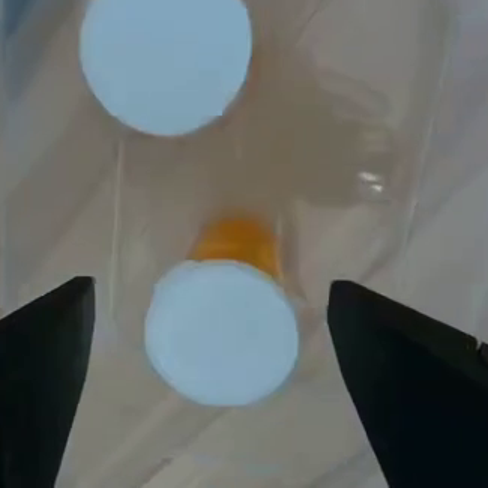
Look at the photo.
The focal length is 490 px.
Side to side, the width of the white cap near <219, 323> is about 1.7 inches.
